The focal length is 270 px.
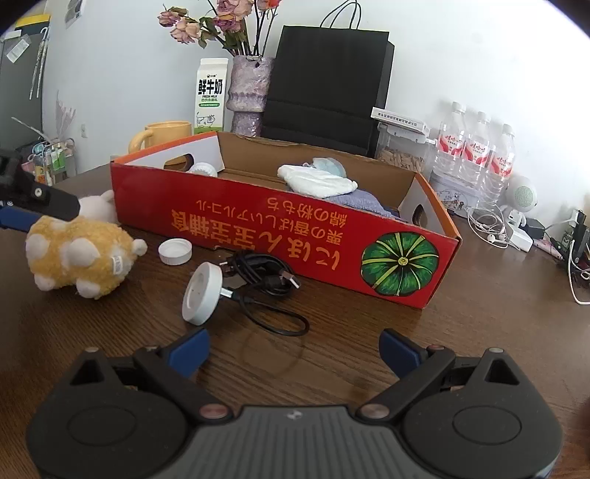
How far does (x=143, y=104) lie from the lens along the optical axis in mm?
839

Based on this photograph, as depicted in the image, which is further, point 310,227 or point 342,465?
point 310,227

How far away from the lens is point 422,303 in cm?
21.0

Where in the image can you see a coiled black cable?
[266,273]

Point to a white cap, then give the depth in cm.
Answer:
(175, 251), 21.7 cm

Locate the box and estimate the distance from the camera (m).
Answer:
(258, 228), 0.213 m

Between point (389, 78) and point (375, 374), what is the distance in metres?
0.605

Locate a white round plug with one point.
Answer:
(201, 291)

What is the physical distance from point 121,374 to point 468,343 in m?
0.232

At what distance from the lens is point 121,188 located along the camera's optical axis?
0.229 m

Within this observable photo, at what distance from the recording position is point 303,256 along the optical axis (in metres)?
0.216

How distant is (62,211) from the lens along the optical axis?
0.124m

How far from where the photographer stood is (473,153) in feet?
1.494

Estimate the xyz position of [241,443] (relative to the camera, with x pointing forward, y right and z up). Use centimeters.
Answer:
(4.5, -1.1, -3.5)

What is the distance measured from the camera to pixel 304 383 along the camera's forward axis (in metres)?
0.147

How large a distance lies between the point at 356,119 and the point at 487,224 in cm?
33.3

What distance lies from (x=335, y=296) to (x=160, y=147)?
0.269 metres

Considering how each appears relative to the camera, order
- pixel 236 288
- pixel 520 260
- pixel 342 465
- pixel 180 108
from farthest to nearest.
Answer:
pixel 180 108 > pixel 520 260 > pixel 236 288 > pixel 342 465

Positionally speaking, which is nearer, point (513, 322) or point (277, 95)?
point (513, 322)

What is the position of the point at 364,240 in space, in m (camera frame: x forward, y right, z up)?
(0.194, 0.049, 0.019)

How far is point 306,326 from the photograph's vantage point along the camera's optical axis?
17.9cm
